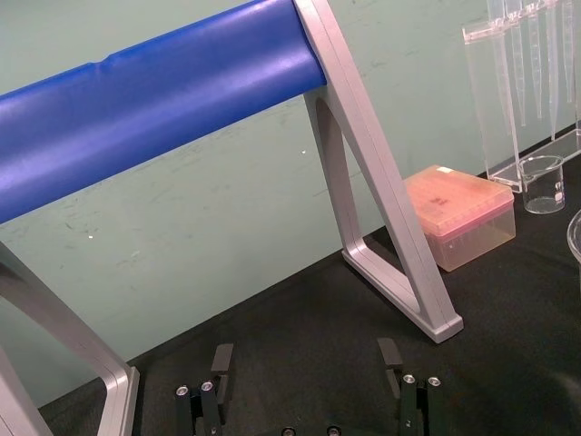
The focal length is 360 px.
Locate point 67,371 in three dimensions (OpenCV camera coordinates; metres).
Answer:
(-0.406, 0.276, 0.640)

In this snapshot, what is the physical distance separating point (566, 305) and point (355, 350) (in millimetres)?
144

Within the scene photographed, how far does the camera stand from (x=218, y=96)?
21.2cm

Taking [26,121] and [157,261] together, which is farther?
[157,261]

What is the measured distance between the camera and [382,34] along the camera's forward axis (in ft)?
1.895

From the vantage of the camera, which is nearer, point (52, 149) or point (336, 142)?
point (52, 149)

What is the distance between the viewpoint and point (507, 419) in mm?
190

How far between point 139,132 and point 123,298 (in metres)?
0.493

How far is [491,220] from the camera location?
0.918ft

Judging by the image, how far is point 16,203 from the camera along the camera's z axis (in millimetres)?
205

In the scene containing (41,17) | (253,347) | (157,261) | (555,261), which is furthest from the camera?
(157,261)

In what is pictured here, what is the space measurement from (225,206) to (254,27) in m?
0.408

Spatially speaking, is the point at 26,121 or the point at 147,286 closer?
the point at 26,121

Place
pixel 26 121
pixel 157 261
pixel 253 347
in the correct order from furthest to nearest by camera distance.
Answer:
pixel 157 261 → pixel 253 347 → pixel 26 121

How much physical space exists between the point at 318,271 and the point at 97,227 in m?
0.379

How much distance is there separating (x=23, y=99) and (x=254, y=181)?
410 mm

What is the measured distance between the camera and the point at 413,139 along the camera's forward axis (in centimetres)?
66.9

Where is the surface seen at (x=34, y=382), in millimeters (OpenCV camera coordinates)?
(-462, 294, 637)

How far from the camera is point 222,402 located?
137 millimetres

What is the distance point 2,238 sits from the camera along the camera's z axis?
536mm

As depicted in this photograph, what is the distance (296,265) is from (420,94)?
38.4 cm

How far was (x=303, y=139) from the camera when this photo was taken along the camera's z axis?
23.35 inches

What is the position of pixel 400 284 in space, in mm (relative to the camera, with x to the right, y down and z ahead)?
(89, 55, 299)
